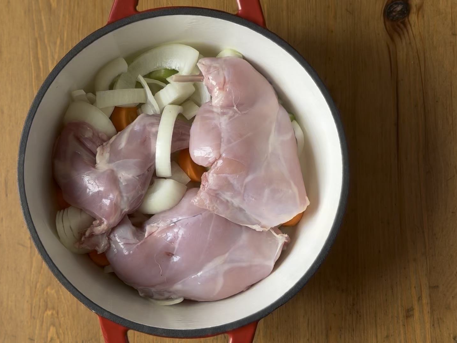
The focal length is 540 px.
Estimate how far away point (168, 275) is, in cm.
47.0
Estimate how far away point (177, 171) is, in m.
0.489
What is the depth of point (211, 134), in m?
0.453
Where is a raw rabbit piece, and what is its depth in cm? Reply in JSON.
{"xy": [192, 254], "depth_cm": 46.6}
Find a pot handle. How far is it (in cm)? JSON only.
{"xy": [121, 332], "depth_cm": 42.3}
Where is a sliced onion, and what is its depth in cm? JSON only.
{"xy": [159, 62], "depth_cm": 49.0}
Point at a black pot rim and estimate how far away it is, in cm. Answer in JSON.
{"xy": [49, 258], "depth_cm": 40.2}
